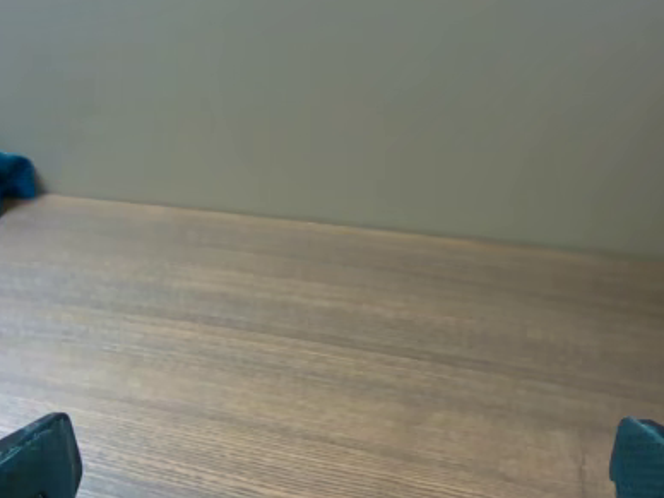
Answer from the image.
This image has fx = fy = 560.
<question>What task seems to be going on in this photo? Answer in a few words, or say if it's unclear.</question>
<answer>Unclear; no task is evident</answer>
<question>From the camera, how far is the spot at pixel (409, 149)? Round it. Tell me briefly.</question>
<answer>About 59cm from the camera.</answer>
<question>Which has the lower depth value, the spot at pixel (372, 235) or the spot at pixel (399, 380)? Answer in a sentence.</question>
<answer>The spot at pixel (399, 380) sits closer.</answer>
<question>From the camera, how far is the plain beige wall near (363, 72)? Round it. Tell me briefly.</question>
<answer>Looks like 56cm.</answer>
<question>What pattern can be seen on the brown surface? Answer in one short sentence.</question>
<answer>It has a streaky wood-grain pattern.</answer>
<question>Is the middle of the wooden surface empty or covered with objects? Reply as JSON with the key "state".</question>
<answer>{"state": "empty"}</answer>
